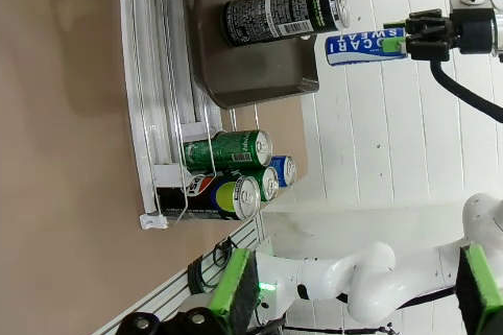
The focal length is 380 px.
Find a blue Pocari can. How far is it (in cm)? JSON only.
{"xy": [359, 47], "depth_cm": 58.5}
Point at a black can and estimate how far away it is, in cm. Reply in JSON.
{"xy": [308, 0], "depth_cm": 40.0}
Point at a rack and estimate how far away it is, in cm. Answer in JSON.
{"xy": [171, 113], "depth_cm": 53.0}
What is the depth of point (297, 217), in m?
2.08
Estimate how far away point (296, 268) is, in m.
0.96
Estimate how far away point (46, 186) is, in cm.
33.0
